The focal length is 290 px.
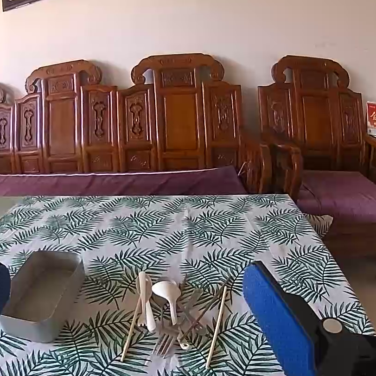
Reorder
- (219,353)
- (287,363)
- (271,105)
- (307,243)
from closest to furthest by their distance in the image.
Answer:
(287,363) → (219,353) → (307,243) → (271,105)

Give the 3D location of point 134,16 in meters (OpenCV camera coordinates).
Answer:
(-0.269, -1.011, 1.441)

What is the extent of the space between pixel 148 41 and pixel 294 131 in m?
0.98

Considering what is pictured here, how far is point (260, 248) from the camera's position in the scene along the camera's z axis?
672mm

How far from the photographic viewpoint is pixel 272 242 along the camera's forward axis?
27.22 inches

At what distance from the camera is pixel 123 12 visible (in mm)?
1430

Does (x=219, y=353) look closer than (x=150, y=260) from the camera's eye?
Yes

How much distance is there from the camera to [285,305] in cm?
9.2

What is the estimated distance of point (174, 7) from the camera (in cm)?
142.6

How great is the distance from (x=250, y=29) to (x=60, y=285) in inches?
62.82

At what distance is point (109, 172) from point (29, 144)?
585 millimetres

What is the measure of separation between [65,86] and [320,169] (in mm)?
1591

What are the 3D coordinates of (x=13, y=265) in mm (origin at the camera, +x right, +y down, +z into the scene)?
(-407, 190, 569)

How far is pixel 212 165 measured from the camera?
62.30 inches

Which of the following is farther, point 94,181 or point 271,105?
point 271,105

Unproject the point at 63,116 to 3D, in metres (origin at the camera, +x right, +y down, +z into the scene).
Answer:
(-0.733, -0.438, 1.562)

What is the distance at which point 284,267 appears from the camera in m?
0.60

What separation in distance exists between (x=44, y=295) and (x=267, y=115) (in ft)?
4.69

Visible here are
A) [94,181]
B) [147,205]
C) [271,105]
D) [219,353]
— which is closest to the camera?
[219,353]

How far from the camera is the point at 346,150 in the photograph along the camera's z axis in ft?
5.02

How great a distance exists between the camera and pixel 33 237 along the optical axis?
0.70 m

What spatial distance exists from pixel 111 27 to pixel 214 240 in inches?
55.45
